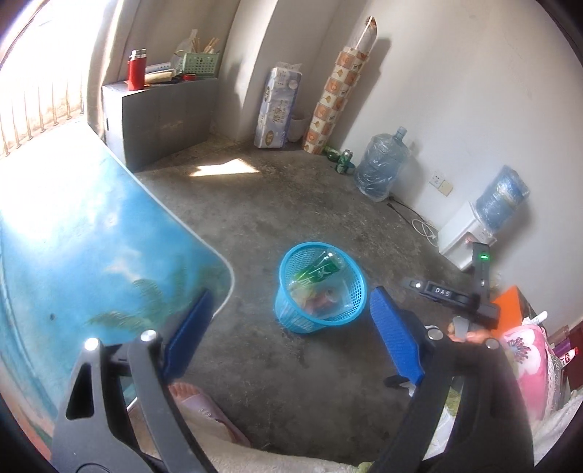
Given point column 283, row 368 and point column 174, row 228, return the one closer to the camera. Point column 174, row 228.
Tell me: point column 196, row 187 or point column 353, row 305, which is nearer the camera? Point column 353, row 305.
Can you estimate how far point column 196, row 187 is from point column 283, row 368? 32.4 in.
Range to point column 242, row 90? 42.5 in.
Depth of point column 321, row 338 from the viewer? 26.7 in.
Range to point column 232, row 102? 45.4 in.
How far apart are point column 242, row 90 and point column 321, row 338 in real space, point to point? 50.8 in.
